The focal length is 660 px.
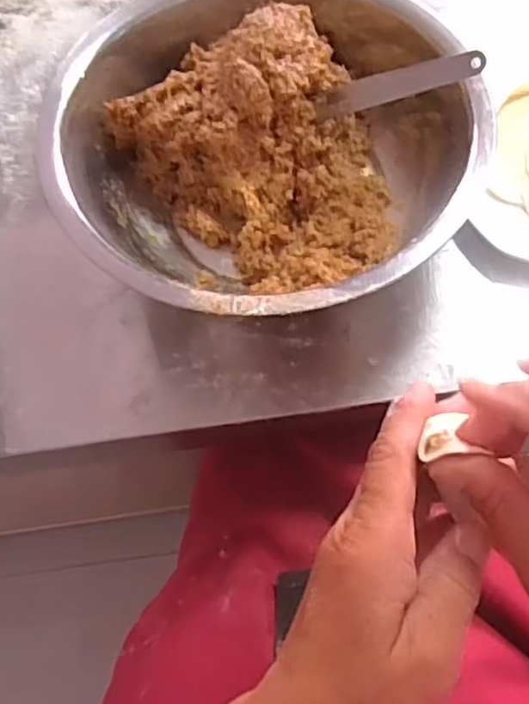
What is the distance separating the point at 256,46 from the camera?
42.2 cm

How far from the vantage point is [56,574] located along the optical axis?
3.987ft

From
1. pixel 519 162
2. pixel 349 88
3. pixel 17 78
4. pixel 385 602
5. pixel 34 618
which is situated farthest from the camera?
pixel 34 618

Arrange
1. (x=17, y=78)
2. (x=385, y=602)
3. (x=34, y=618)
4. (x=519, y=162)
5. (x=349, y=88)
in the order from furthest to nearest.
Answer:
(x=34, y=618) > (x=17, y=78) > (x=519, y=162) > (x=349, y=88) > (x=385, y=602)

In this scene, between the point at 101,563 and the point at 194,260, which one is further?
the point at 101,563

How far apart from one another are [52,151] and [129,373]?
0.489 feet

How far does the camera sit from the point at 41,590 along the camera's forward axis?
121.6cm

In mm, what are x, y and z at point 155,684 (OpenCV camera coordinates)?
(-61, 189, 389)

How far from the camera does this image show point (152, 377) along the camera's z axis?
0.443m

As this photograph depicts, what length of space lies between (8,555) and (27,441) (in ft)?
2.746

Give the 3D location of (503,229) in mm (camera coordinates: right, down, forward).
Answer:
(169, -87, 456)

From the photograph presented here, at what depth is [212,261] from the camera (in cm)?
47.7

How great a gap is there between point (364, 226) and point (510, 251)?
104mm

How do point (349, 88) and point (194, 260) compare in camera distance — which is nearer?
point (349, 88)

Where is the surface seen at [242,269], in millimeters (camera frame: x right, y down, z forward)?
(-15, -58, 463)

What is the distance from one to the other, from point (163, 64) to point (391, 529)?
1.441 ft

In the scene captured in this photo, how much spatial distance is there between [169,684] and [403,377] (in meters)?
0.229

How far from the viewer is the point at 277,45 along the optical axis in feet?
1.386

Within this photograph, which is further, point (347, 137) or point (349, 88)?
point (347, 137)

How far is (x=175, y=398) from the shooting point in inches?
17.11

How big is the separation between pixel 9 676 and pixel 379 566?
1.254 metres

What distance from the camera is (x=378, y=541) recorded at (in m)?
0.238

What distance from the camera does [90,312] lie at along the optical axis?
0.470 m
